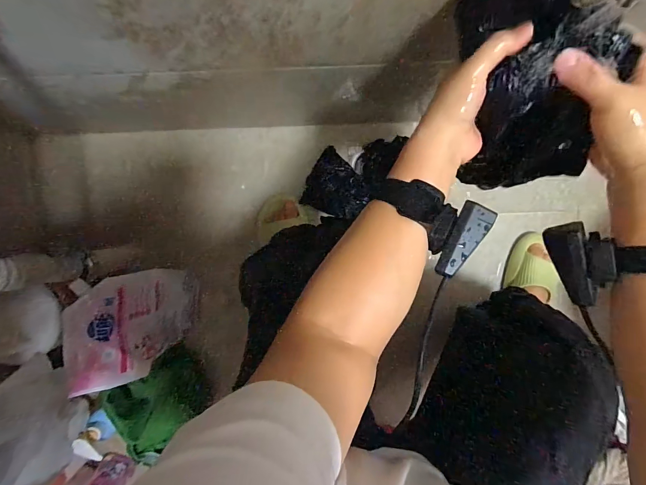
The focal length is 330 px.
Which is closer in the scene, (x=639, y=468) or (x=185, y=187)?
(x=639, y=468)

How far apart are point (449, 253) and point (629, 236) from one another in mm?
140

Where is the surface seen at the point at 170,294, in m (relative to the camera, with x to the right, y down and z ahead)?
(-0.317, 0.108, 0.694)

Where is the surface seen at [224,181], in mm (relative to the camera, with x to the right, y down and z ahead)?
(-223, -137, 747)

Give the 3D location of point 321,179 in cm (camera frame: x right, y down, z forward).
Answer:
(-0.5, -13.4, 71.3)

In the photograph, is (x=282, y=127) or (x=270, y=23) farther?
(x=282, y=127)

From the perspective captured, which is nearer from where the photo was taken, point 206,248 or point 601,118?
point 601,118

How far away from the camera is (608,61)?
0.868 ft

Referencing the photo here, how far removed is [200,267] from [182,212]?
12.7 cm

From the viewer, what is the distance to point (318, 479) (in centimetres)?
18.8

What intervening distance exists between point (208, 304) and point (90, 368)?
244mm

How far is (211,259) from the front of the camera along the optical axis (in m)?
0.759

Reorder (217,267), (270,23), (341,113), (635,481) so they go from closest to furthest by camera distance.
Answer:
(635,481)
(270,23)
(341,113)
(217,267)

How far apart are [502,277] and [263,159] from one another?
60.6 centimetres

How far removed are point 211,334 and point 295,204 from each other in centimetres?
35.2

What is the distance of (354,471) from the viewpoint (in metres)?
0.241

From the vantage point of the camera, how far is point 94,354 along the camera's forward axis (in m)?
0.561

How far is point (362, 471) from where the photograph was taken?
0.245 meters

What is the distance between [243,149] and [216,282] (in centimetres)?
30.8

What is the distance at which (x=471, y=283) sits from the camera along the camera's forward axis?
79.6cm

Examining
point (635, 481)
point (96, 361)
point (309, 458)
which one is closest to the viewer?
point (309, 458)

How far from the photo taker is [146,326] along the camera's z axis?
0.648m

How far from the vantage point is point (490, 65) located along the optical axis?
0.277 metres
